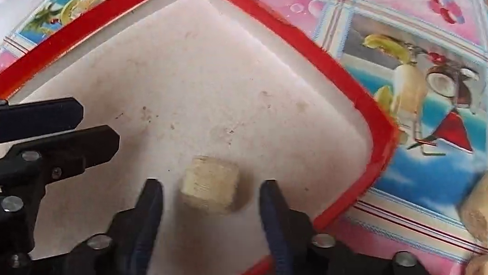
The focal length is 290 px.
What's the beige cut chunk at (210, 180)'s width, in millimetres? To grasp the beige cut chunk at (210, 180), the gripper must open about 24 mm.
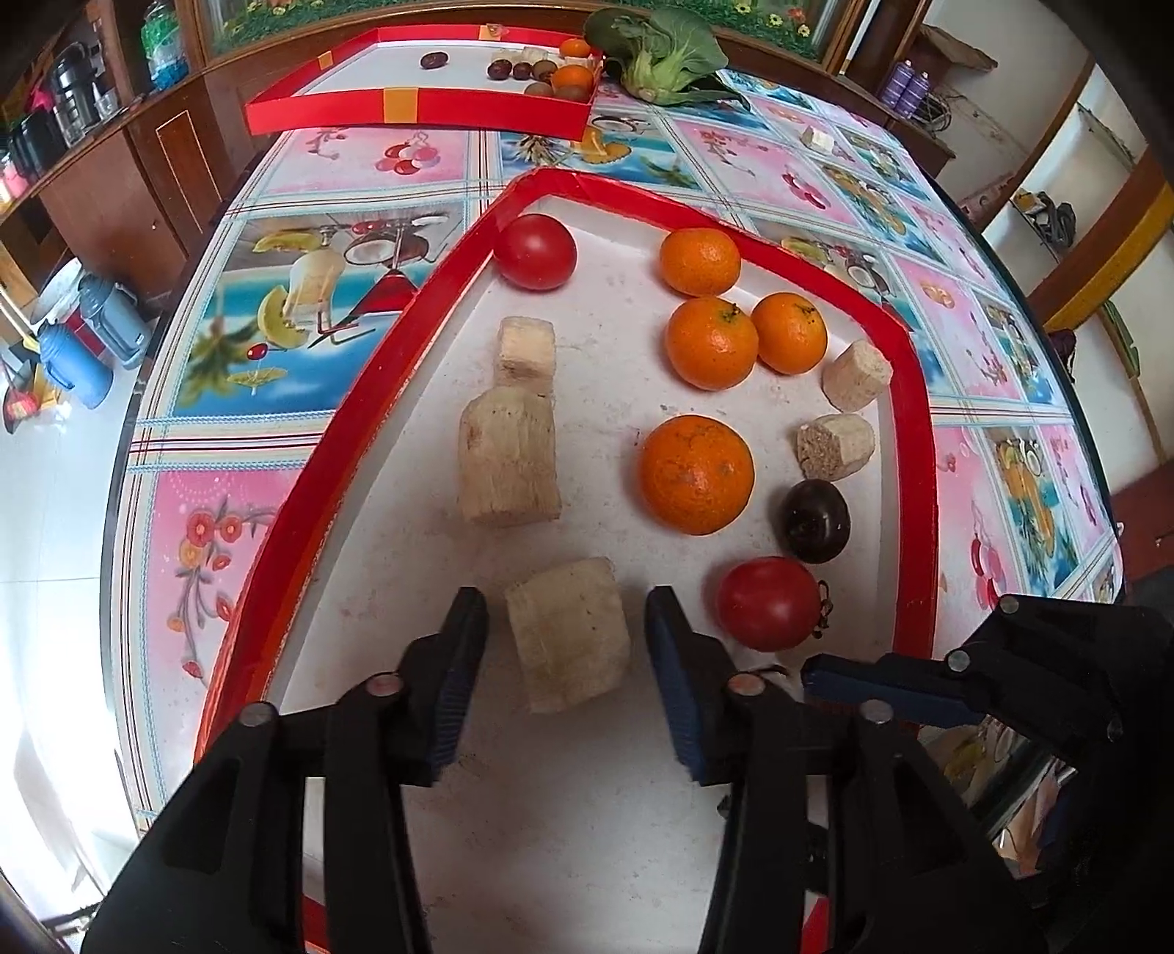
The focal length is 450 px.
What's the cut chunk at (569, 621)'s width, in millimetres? To grasp the cut chunk at (569, 621), the gripper must open about 27 mm.
